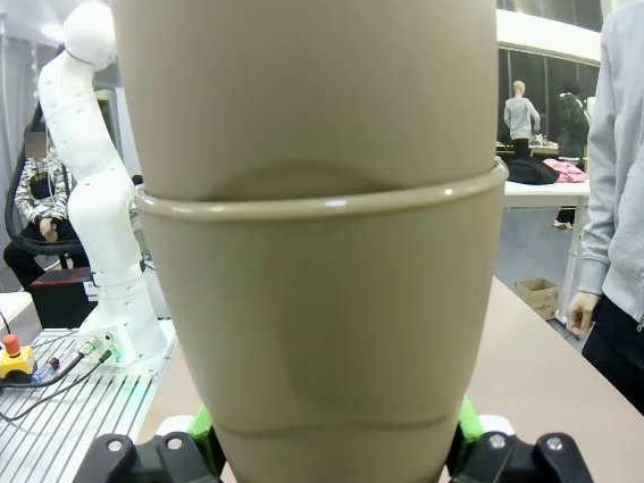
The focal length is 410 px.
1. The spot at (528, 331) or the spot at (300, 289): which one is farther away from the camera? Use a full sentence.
When the spot at (528, 331) and the spot at (300, 289) are compared by camera distance, the farther is the spot at (528, 331).
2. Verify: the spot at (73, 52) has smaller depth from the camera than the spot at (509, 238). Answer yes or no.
Yes
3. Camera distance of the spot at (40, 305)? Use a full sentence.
Measured from the camera, the spot at (40, 305) is 188.6 cm away.
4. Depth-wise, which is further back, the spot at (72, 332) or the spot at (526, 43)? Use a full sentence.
Of the spot at (72, 332) and the spot at (526, 43), the camera is farther from the spot at (526, 43).
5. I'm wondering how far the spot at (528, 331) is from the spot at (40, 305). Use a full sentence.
Measured in 3D, the distance from the spot at (40, 305) to the spot at (528, 331) is 231.5 cm.
